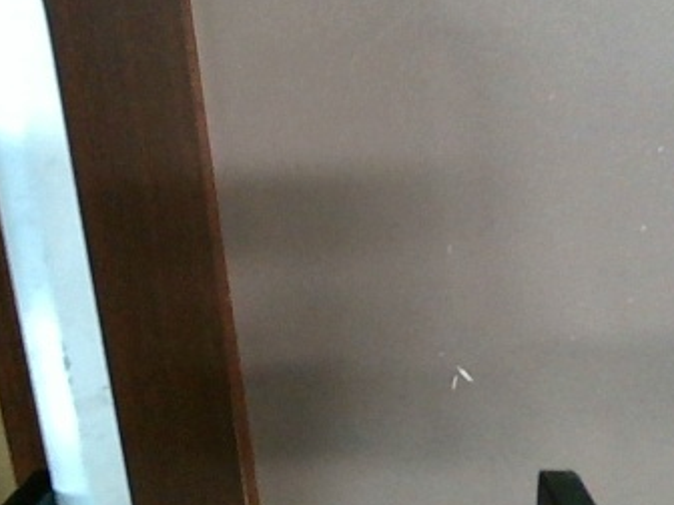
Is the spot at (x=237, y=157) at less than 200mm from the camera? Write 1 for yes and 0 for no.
0
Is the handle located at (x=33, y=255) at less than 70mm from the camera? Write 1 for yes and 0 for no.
0
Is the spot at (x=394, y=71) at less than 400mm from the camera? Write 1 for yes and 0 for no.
1
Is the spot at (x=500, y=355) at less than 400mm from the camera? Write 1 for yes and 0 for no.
1
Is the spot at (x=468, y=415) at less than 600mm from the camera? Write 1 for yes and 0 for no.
1
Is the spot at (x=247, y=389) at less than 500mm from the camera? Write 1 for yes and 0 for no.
1
